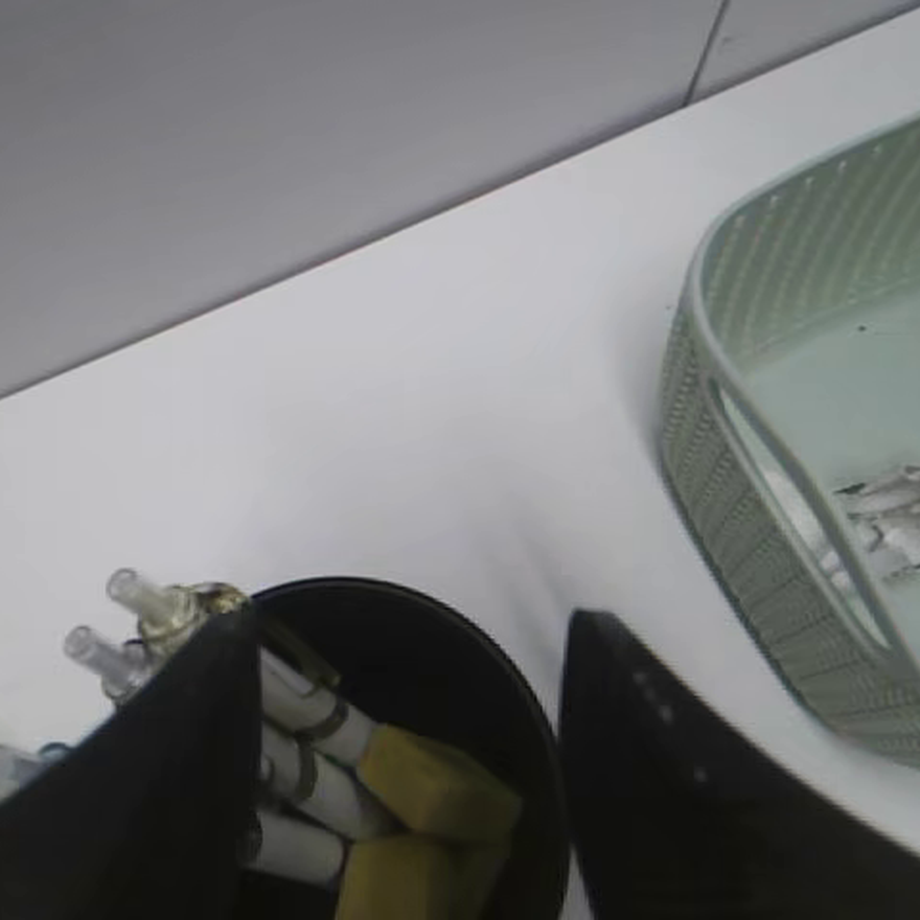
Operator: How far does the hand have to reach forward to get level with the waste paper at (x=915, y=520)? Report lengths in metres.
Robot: about 0.152 m
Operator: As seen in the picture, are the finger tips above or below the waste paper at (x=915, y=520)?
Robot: below
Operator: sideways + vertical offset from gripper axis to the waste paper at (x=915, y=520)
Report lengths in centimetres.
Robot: 15.3 cm to the right, 5.5 cm down
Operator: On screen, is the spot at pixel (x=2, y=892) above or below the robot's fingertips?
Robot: below
